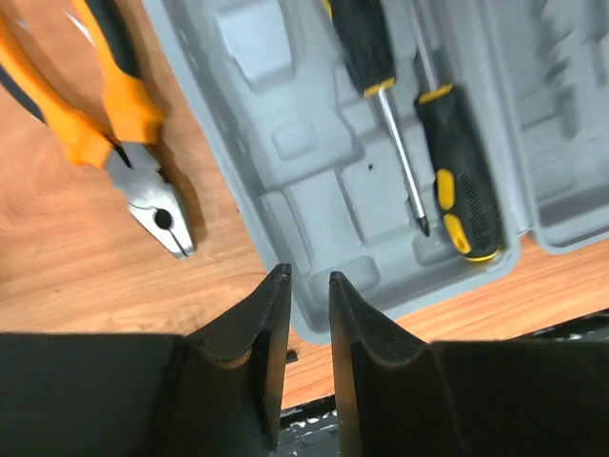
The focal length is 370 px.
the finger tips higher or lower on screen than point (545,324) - higher
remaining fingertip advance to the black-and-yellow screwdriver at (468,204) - 4 centimeters
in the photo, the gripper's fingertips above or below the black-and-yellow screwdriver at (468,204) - below
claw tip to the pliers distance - 10 centimeters
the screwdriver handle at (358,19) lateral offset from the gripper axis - 2 centimeters to the right
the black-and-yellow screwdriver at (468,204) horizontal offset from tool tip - 7 centimeters to the right
